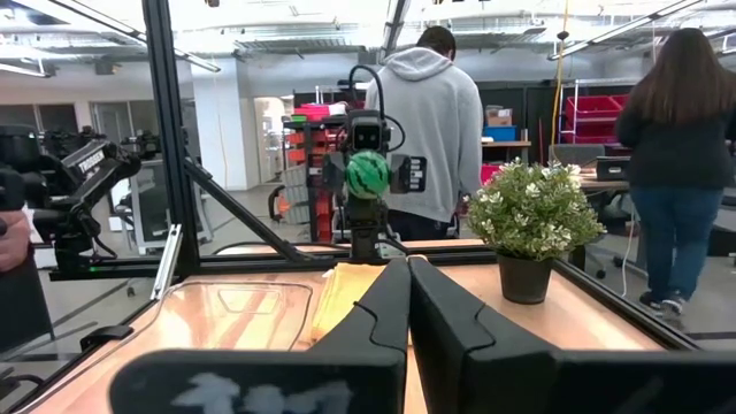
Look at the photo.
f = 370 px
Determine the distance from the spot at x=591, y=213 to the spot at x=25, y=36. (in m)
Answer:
5.887m
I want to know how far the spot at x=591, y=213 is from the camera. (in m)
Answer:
0.518m
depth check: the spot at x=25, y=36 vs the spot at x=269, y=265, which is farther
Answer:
the spot at x=25, y=36
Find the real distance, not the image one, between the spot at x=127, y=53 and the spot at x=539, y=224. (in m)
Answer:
5.209m
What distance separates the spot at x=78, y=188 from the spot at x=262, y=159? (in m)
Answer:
4.453m
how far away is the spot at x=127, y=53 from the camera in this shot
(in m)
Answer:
4.301m
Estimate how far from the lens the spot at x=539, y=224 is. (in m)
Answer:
0.501m
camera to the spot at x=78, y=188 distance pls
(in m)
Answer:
0.736m
